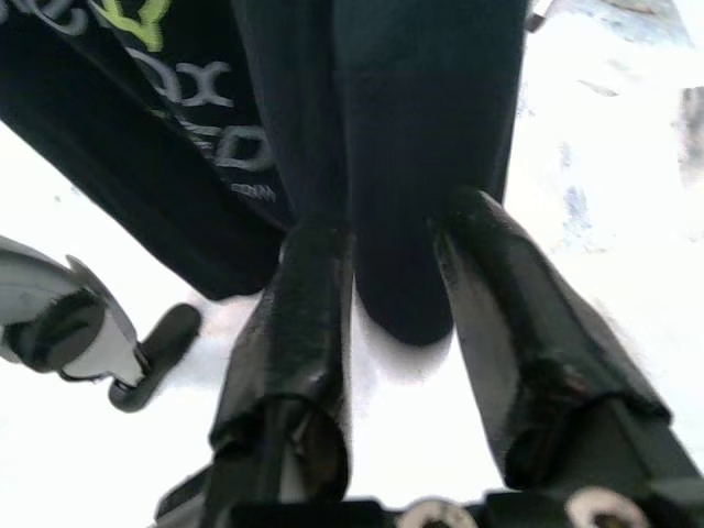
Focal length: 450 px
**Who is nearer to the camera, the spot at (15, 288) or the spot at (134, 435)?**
spot at (15, 288)

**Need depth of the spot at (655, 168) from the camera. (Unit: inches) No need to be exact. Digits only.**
31

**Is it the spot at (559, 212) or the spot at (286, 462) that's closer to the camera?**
spot at (286, 462)

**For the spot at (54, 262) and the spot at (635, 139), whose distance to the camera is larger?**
spot at (635, 139)

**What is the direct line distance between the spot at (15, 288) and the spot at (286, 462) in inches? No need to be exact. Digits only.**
14

